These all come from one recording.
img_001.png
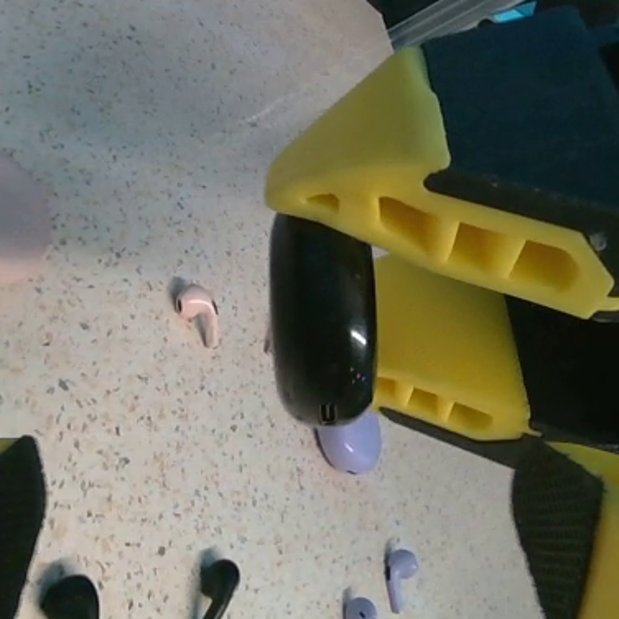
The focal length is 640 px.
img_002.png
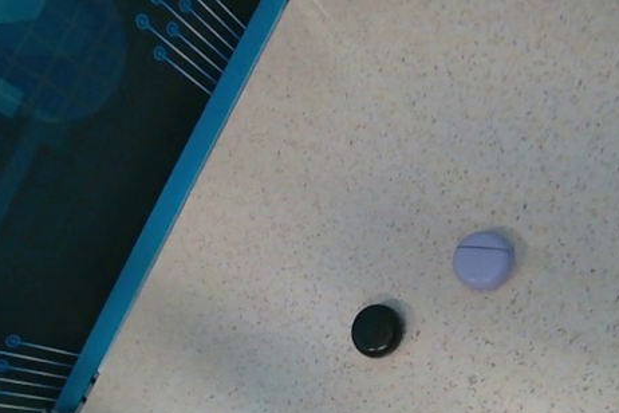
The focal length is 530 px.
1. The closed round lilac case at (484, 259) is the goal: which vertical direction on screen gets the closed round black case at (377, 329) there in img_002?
up
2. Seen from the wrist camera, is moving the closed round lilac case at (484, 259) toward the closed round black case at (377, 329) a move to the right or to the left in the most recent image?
left
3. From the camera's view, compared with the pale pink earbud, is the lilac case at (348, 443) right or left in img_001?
right
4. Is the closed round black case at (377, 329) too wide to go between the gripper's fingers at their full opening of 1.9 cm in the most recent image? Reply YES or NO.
YES
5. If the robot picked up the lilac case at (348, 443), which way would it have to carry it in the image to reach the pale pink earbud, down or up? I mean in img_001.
up
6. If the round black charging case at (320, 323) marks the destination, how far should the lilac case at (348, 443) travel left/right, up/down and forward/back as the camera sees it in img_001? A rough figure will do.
3 cm to the left, 10 cm up and 23 cm back
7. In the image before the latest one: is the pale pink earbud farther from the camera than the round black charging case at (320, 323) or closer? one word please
farther
